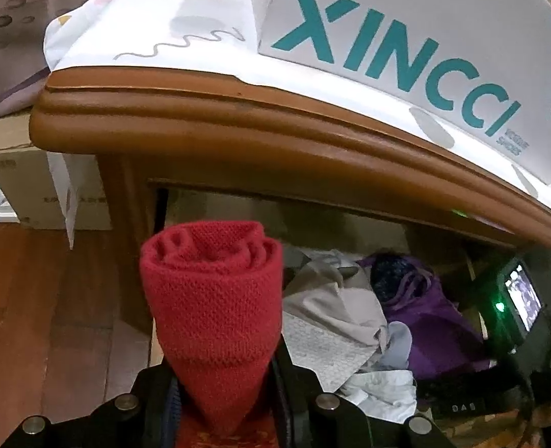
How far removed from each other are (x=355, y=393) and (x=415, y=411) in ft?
0.20

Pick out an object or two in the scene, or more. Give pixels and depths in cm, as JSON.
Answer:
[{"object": "white box lettered XINCCI", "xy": [423, 38], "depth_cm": 12.9}, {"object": "patterned cloth", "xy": [179, 23], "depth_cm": 14.1}, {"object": "wooden floor", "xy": [0, 324], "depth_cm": 39.5}, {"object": "rolled red knitted garment", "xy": [214, 303], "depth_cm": 7.5}]

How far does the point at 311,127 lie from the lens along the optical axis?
0.13 meters

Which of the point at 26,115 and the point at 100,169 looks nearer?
the point at 100,169

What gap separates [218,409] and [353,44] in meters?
0.17

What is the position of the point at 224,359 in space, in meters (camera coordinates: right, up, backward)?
(-0.014, -0.037, -0.081)

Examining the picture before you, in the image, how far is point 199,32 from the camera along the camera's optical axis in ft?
0.45

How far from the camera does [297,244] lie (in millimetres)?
358

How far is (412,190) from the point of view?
0.485ft

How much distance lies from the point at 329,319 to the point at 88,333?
443mm

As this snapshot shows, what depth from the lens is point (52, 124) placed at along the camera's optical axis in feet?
0.33

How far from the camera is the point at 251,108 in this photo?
0.390 ft

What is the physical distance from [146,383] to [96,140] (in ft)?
0.31

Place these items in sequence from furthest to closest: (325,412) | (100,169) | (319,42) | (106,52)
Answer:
(100,169)
(319,42)
(106,52)
(325,412)

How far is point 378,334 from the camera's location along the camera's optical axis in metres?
0.25

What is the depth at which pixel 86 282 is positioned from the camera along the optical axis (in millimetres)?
501

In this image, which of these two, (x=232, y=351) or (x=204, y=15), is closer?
(x=232, y=351)

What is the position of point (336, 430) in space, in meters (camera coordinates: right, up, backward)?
(0.017, -0.050, -0.065)
